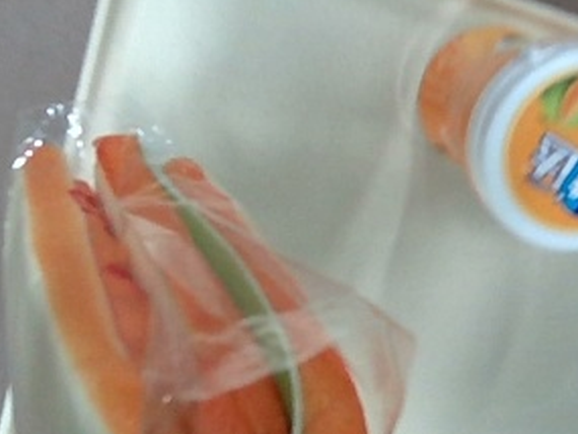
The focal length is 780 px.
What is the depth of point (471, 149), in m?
0.206
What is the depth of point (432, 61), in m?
0.270
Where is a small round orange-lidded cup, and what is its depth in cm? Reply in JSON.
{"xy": [560, 130], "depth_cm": 19.9}
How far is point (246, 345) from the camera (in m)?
0.125
